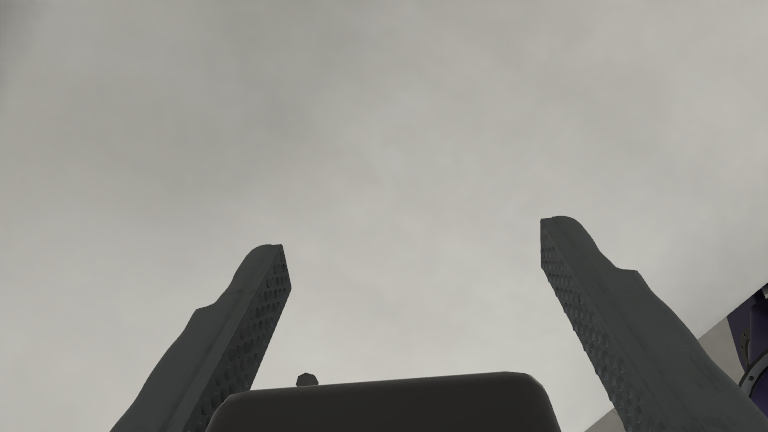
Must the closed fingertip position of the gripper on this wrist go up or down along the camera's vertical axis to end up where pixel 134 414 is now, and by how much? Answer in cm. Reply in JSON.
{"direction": "down", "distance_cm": 2.5}

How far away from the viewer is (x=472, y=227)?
17.20 inches

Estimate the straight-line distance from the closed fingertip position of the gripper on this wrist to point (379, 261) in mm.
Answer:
286

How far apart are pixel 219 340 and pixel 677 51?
391mm

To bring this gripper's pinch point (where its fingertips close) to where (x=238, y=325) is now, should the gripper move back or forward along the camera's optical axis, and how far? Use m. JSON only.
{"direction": "back", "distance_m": 0.043}

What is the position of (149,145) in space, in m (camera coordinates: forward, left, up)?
(0.422, 0.189, 0.057)

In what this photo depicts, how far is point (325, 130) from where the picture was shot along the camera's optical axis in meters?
0.411

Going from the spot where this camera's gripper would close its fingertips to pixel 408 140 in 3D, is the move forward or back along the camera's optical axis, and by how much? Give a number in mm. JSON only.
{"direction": "forward", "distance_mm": 244}

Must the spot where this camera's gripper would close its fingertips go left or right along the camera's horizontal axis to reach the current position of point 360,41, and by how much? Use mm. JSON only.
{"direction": "left", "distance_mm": 26}

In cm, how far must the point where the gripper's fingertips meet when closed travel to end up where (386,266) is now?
28.7

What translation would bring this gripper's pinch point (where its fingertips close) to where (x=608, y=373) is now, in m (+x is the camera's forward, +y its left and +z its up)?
(-0.061, -0.037, -0.020)

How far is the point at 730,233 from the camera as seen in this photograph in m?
0.430

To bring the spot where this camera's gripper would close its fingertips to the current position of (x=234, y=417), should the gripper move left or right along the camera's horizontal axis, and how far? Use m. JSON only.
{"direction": "left", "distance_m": 0.022}

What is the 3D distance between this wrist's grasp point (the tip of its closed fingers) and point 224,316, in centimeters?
6.4

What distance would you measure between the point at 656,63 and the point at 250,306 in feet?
1.207

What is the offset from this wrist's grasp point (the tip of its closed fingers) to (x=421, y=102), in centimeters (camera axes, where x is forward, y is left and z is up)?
(23.3, -2.0, 9.9)

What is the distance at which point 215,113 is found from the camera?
16.14 inches

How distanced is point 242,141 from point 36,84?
16.4 centimetres

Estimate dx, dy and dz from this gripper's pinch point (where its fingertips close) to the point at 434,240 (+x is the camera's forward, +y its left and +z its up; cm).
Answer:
(27.5, -3.4, -0.8)

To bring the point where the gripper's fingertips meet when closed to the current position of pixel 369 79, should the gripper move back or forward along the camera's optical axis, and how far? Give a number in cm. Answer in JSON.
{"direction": "forward", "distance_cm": 22.8}
